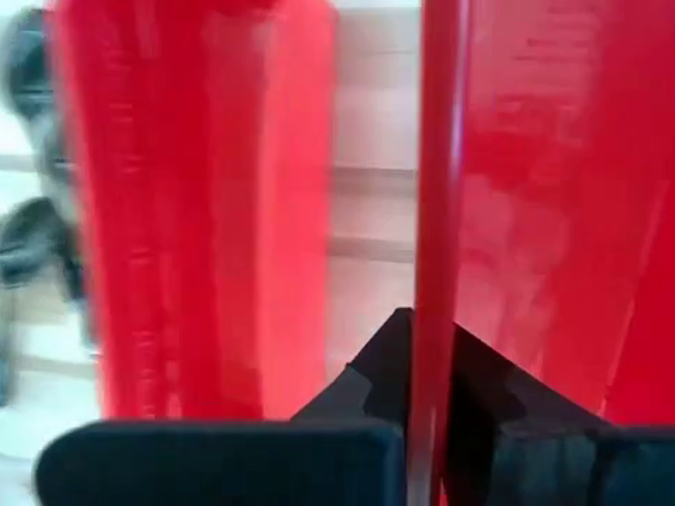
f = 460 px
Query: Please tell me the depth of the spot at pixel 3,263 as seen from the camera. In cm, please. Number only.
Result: 36.4
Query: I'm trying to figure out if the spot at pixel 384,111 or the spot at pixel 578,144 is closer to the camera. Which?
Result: spot at pixel 578,144
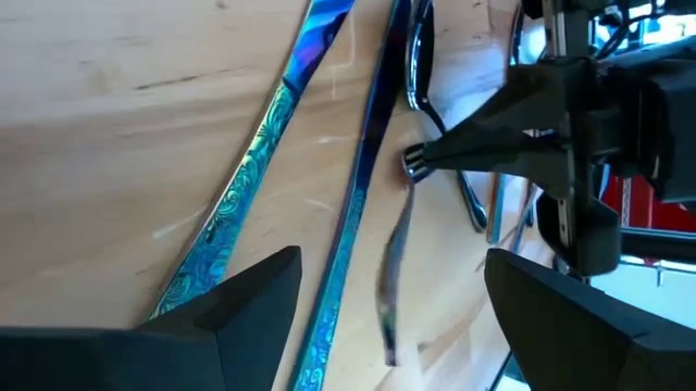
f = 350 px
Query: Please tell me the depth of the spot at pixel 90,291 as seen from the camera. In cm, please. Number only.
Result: 9.8
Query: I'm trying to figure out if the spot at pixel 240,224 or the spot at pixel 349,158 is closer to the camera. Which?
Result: spot at pixel 240,224
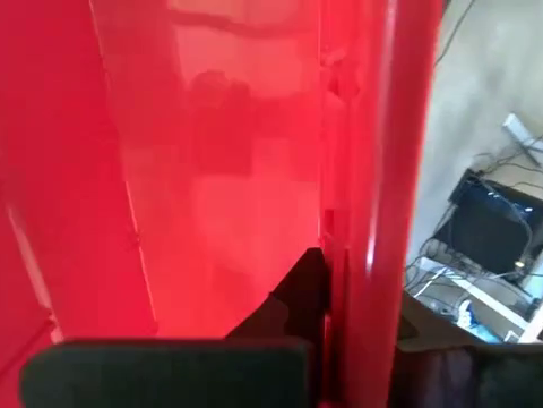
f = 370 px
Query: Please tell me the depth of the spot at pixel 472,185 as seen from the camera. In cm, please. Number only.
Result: 224.9
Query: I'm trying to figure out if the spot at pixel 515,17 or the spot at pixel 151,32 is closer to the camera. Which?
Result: spot at pixel 151,32
